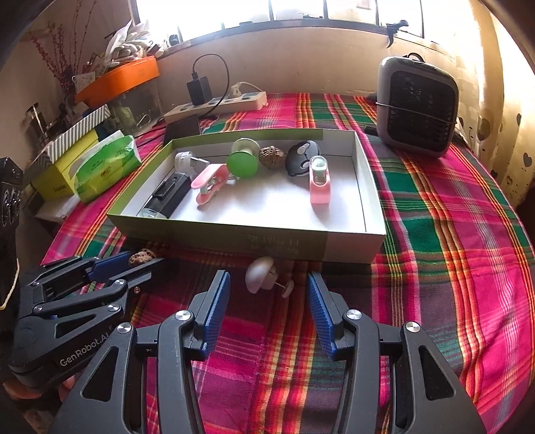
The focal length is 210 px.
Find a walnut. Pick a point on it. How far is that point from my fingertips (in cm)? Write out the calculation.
Where the fingertips would meet: pixel (268, 280), depth ≈ 12.9 cm
Walnut: pixel (272, 157), depth ≈ 20.4 cm
Ahead = object depth - fingertip depth = 20.4 - 12.9 = 7.5 cm
Right of the fingertips ≈ 0.5 cm
Down from the fingertips ≈ -10.5 cm
Straight-line distance = √(ahead² + right² + down²) = √(7.5² + 0.5² + (-10.5)²) = 12.9 cm
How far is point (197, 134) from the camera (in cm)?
31.2
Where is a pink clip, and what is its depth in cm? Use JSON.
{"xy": [212, 178], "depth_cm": 19.5}
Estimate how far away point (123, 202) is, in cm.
18.1
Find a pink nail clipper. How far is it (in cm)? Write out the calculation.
Location: (318, 169)
Edge pixels: (309, 180), (330, 179)
Apparent size = √((330 - 309)² + (180 - 179)²) = 21 px
Real size ≈ 1.7 cm
Depth = focal length × real size / apparent size = 210 × 1.7 / 21 = 17.0 cm
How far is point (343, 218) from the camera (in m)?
0.17
